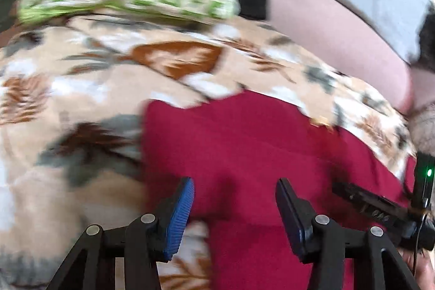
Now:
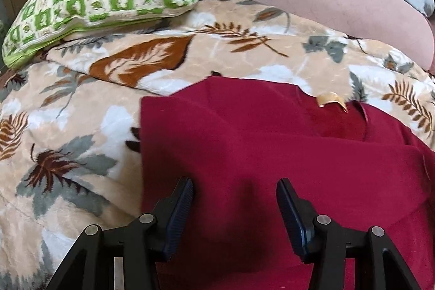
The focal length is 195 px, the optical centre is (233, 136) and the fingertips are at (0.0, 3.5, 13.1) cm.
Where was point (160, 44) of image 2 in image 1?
[196, 47]
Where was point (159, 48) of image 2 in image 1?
[197, 51]
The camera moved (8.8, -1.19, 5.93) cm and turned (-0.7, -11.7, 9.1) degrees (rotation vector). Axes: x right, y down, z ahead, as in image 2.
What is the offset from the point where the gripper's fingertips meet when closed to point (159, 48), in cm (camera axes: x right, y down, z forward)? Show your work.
In image 1: (197, 51)
Lens distortion: too large to triangulate
Estimated depth ≈ 25.2 cm
Right of the camera ≈ -11.0 cm
Down from the camera ≈ -13.1 cm
Offset = (right, down, depth) - fingertips = (-11.0, -13.1, 25.2) - (0.0, 3.5, 13.1) = (-11.0, -16.6, 12.1) cm
Is that point where the fingertips would close? no
